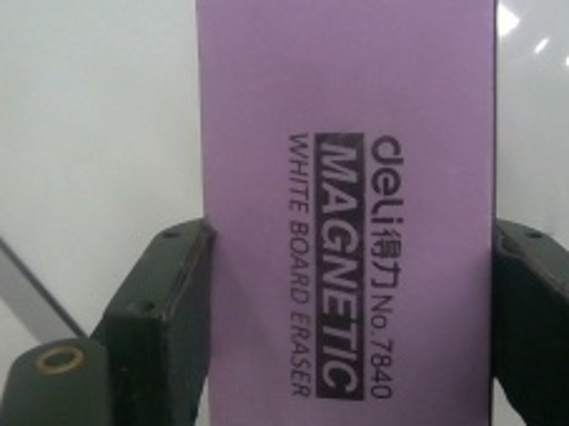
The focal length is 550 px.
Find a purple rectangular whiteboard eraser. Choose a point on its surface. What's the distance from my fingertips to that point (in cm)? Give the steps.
Where the fingertips would meet: at (340, 261), depth: about 11.2 cm
Purple rectangular whiteboard eraser: at (347, 21), depth: about 8.2 cm
Forward = object depth - fingertip depth = 8.2 - 11.2 = -3.0 cm
Right of the fingertips: about -0.1 cm
Down from the fingertips: about -3.8 cm
Total distance = sqrt(forward^2 + right^2 + down^2) = sqrt((-3.0)^2 + (-0.1)^2 + (-3.8)^2) = 4.8 cm
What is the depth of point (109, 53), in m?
0.19
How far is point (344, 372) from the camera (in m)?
0.09
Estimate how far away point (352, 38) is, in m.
0.08
